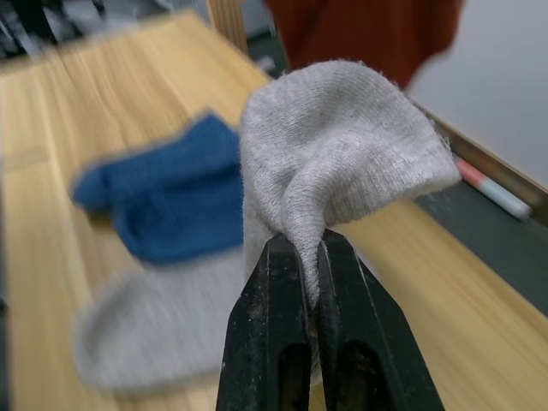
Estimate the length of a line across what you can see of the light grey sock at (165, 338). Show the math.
Actual size ≈ 7.7 cm
Edge pixels: (150, 270), (176, 383)
Size in pixels = √((176 − 150)² + (383 − 270)²) = 116 px
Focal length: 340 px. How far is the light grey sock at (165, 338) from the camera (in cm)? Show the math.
Distance from the camera = focal length × actual size / size in pixels = 340 × 7.7 / 116 = 22.6 cm
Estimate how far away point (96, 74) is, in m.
0.440
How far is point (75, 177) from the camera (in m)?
0.316
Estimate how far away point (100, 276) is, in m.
0.242
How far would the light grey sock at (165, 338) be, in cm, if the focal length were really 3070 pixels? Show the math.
Distance from the camera = focal length × actual size / size in pixels = 3070 × 7.7 / 116 = 203.8 cm
